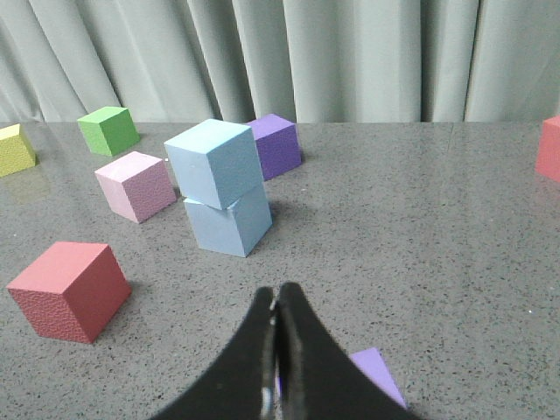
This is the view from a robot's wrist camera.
Input: Please work out how wide the pink cube at pixel (135, 183) is. Tell me briefly.
Output: Around 3.3 in across.
Input: Which is at a greater distance from the camera, the pink cube at pixel (135, 183) or the yellow cube at pixel (18, 157)? Tell me briefly.
Output: That would be the yellow cube.
